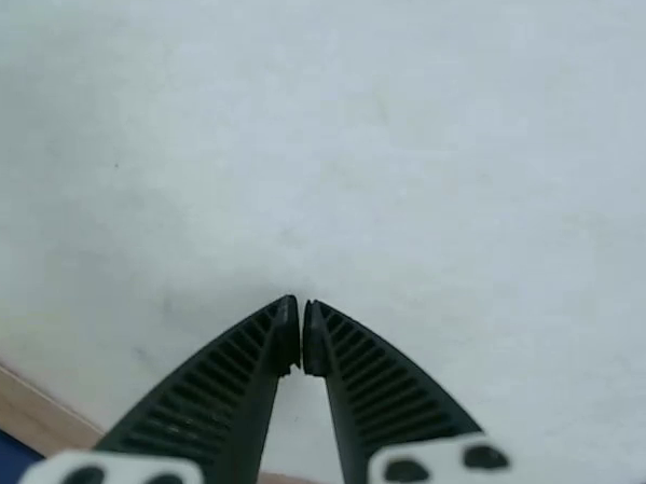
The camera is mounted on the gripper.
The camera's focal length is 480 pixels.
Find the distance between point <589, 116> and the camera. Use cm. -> ~11.3 centimetres
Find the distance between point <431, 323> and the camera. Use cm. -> ~13.8 centimetres
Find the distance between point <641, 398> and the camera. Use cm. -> ~14.7 centimetres
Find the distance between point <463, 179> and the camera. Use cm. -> ~12.0 centimetres
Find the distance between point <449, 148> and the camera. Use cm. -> ~11.7 centimetres
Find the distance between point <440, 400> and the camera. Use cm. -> ~8.7 centimetres
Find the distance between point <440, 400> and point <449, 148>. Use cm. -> ~6.0 centimetres
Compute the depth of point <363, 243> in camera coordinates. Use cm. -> ~12.8 centimetres
